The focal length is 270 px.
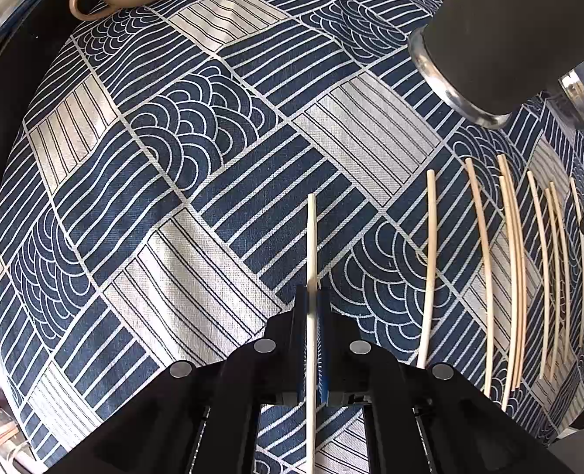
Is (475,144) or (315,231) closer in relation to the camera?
(315,231)

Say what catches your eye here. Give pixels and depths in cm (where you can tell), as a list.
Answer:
- blue-and-white patterned tablecloth [222,171]: 13.8 cm
- dark cylindrical holder [516,26]

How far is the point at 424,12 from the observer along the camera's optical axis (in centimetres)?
18.3

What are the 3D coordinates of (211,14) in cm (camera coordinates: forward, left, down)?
(15.5, 6.9, -17.9)

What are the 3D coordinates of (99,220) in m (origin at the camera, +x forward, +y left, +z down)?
(0.127, 0.113, -0.008)

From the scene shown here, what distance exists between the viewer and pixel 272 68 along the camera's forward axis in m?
0.151

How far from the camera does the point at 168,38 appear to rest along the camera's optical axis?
5.83 inches

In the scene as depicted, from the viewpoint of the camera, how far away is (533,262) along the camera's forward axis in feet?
0.509

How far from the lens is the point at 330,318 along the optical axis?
9.5 centimetres

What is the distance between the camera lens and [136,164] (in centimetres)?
13.3

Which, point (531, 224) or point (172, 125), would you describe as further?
point (531, 224)

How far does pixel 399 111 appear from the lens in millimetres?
157

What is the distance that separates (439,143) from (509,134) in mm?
99

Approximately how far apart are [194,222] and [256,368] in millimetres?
87

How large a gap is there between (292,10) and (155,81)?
0.125 metres

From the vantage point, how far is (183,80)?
144 millimetres

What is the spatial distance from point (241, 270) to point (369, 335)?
0.077 m

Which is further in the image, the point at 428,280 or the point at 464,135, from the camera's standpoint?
the point at 464,135
